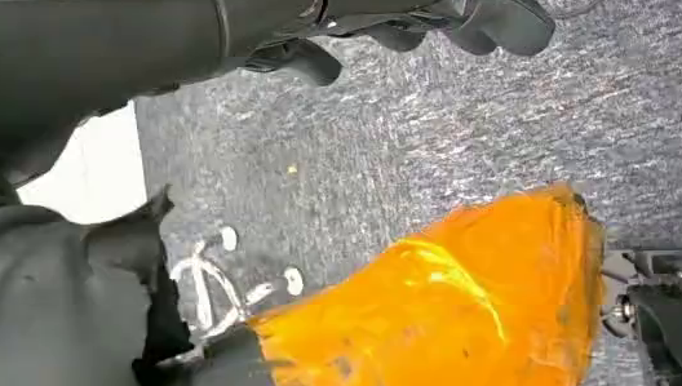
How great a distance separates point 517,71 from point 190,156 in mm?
759

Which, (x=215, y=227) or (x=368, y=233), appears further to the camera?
(x=215, y=227)

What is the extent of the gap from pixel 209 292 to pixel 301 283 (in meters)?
0.250

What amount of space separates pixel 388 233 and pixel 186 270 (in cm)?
53.7

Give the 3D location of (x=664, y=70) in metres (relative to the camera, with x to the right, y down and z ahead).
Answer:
(0.315, -0.120, 0.502)

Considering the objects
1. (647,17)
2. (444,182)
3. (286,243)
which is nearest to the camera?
(647,17)

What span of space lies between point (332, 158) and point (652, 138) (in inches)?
18.73

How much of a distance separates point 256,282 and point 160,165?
1.341 feet

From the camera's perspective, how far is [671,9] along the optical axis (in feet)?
1.621

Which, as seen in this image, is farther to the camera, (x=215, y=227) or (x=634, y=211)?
(x=215, y=227)

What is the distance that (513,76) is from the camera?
62.6 centimetres

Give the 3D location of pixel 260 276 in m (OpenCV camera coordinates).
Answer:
(-0.141, 0.151, 1.024)

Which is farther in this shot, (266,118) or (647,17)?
(266,118)

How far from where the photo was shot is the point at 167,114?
1240mm

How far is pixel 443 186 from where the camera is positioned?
0.713 m

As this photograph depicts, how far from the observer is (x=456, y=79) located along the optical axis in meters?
0.686

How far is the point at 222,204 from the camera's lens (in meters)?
1.105

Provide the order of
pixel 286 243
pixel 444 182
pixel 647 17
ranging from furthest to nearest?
pixel 286 243, pixel 444 182, pixel 647 17

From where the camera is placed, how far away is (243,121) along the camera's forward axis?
1033 mm

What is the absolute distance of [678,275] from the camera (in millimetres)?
486

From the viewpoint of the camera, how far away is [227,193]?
108.7cm

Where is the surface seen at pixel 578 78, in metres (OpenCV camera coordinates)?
(0.256, -0.124, 0.569)

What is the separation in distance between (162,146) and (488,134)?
2.726 ft
